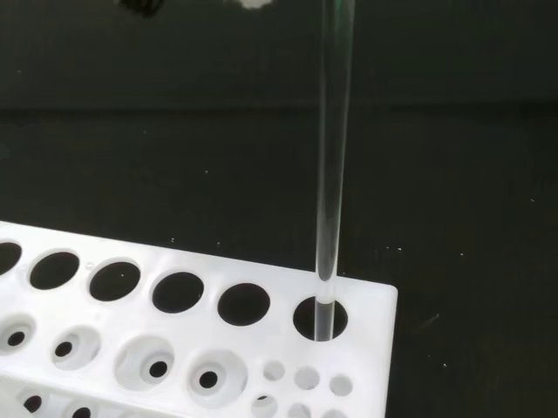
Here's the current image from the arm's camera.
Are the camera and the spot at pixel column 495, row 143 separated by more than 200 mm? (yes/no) Yes.
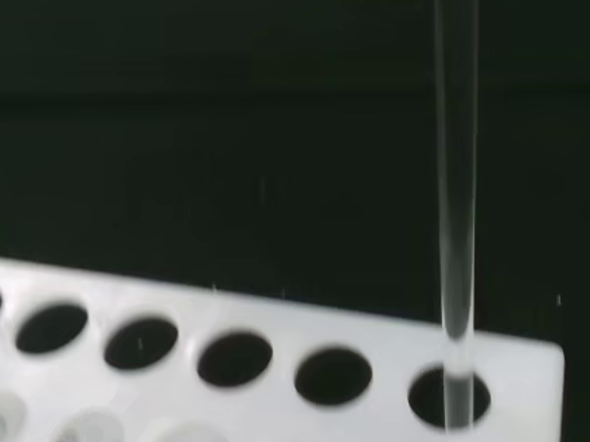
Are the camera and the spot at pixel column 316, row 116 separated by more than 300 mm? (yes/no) Yes.
